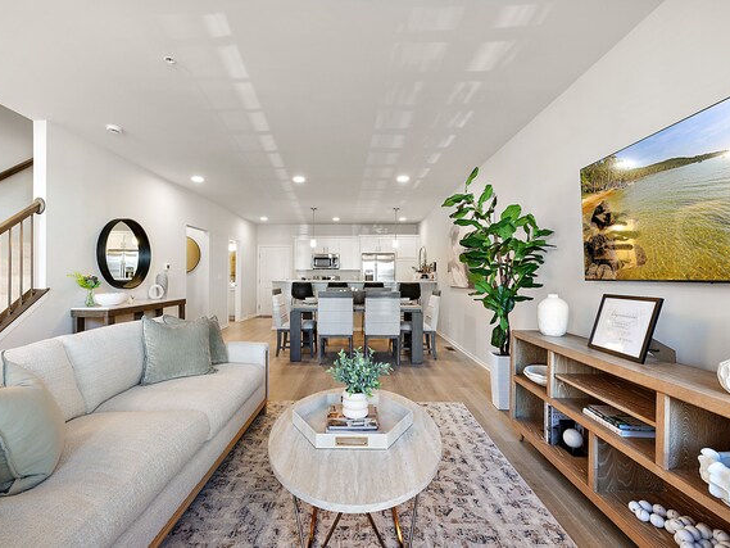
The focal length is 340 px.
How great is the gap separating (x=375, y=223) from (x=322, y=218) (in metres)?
1.54

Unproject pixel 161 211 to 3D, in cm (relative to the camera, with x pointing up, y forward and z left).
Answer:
(94, 495, 304)

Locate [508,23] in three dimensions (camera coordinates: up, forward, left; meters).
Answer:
(1.43, 1.98, -0.81)

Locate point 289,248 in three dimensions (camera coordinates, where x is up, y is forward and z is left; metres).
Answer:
(0.72, 9.40, 2.12)

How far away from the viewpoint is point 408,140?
363 centimetres

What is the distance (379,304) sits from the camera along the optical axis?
14.4 ft

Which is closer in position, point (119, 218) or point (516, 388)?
point (516, 388)

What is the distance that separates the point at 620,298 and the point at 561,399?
688 millimetres

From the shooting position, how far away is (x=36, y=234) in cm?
318

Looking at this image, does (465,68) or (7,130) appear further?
(7,130)

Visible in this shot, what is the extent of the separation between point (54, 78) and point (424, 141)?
3182 mm

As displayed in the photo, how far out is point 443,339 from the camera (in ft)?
20.9

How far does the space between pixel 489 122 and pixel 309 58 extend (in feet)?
5.95

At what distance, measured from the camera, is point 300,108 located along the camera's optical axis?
292 centimetres

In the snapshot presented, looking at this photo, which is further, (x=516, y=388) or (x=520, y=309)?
(x=520, y=309)

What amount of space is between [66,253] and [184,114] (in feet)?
6.26

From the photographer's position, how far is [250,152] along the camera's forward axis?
388cm

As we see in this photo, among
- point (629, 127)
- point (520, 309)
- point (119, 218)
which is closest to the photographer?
point (629, 127)

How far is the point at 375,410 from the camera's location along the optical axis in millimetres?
1800

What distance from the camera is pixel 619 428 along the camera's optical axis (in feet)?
5.32

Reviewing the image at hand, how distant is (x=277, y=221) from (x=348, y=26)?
7.23 m

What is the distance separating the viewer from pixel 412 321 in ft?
15.3

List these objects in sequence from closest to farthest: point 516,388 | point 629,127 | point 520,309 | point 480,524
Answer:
point 480,524
point 629,127
point 516,388
point 520,309
